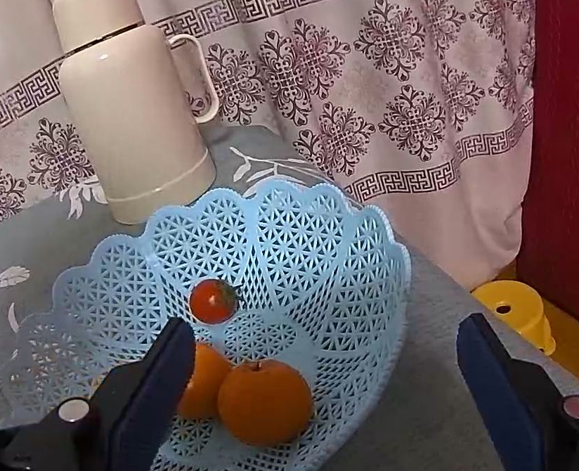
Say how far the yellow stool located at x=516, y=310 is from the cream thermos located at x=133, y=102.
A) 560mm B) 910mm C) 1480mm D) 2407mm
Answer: B) 910mm
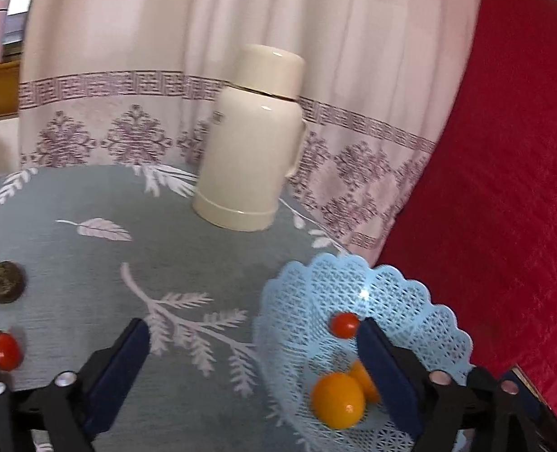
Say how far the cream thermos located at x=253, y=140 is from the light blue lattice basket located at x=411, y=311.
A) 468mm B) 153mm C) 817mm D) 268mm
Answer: D) 268mm
